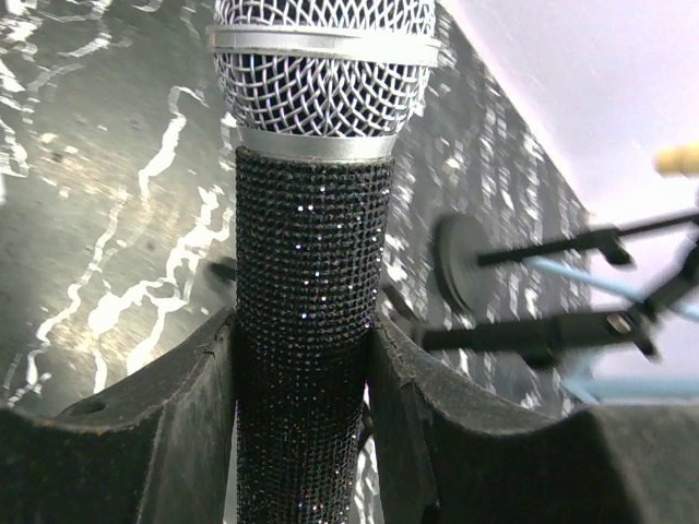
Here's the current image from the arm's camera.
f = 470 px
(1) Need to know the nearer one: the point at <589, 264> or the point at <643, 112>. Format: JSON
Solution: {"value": "point at <643, 112>"}
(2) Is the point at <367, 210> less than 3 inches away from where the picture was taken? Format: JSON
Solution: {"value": false}
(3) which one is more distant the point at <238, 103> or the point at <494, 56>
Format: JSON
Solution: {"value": "point at <494, 56>"}
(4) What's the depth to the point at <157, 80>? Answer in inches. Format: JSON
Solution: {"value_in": 10.8}
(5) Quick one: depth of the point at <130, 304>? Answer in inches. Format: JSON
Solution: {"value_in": 9.4}
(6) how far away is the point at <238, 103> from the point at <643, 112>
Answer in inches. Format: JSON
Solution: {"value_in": 32.2}
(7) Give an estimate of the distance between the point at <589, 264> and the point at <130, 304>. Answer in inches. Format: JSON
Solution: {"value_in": 32.1}
